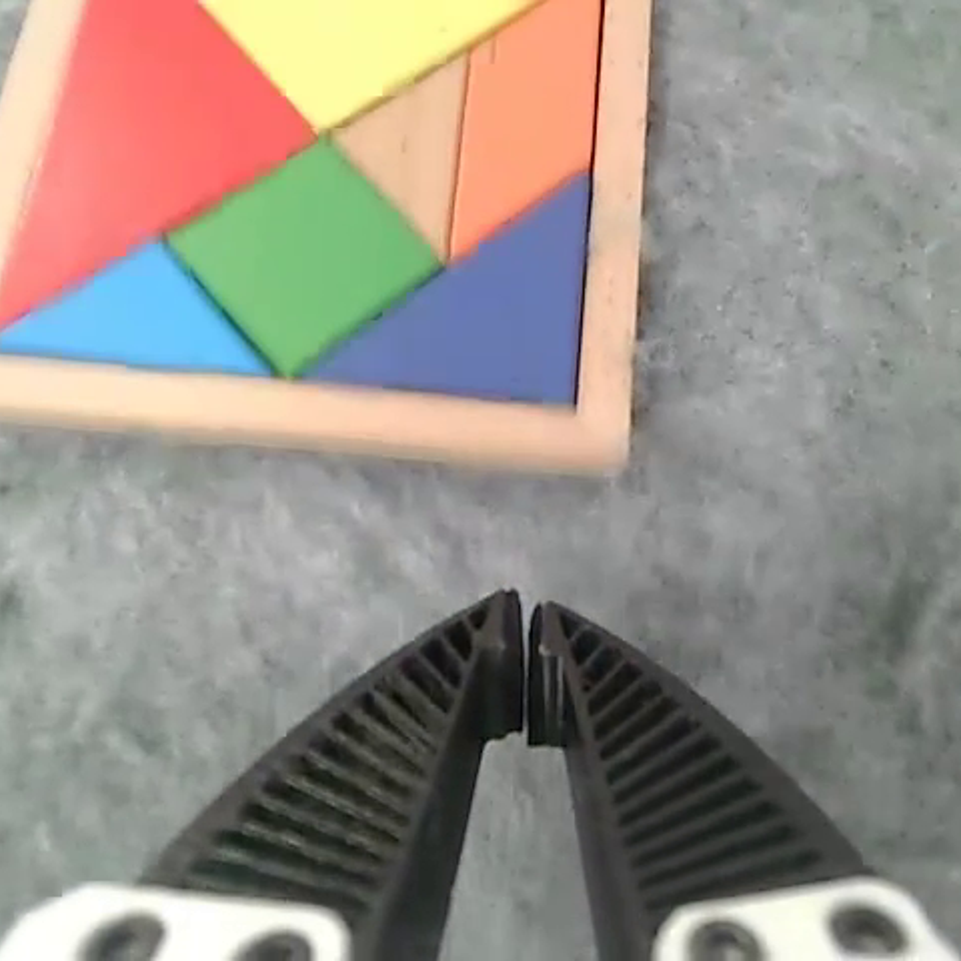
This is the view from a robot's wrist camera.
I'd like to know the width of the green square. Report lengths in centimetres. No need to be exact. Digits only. 4
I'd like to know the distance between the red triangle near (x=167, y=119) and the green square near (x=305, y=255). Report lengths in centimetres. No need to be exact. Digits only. 4
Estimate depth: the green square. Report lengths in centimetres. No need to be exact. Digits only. 17
